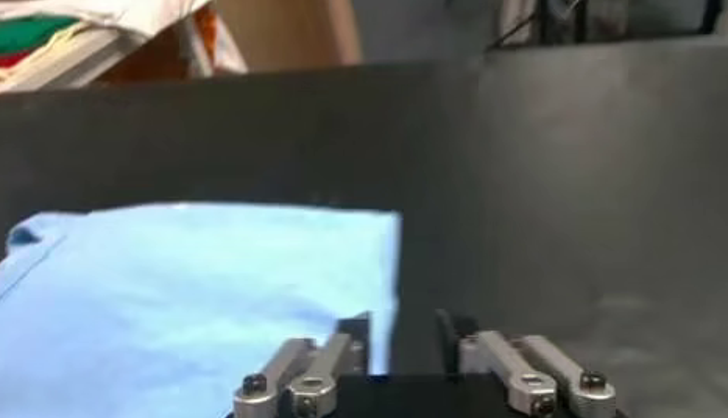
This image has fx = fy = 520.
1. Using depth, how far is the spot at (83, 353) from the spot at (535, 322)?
approx. 23.5cm
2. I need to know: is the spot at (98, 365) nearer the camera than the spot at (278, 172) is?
yep
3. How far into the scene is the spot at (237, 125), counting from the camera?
approx. 50.4cm
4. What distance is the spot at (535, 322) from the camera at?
approx. 26.3cm
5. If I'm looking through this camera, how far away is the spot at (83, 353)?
approx. 27.0cm
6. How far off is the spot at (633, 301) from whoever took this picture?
approx. 26.0cm
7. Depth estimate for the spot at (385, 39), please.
approx. 290.2cm
